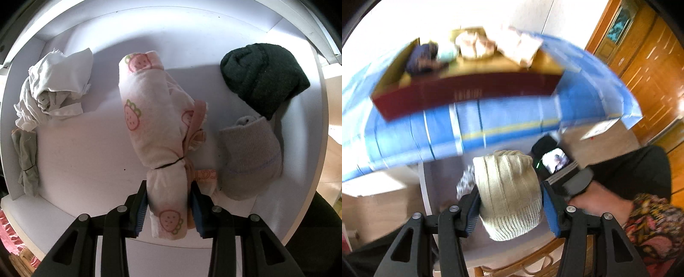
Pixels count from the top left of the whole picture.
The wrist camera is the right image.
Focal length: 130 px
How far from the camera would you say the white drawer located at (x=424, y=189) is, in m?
0.250 m
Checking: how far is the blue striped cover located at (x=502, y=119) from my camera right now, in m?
0.191 m
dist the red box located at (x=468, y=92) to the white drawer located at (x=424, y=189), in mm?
249 mm
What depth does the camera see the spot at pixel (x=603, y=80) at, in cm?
35.8 cm
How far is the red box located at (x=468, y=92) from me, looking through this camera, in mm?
159 mm
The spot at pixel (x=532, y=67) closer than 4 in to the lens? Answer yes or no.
No
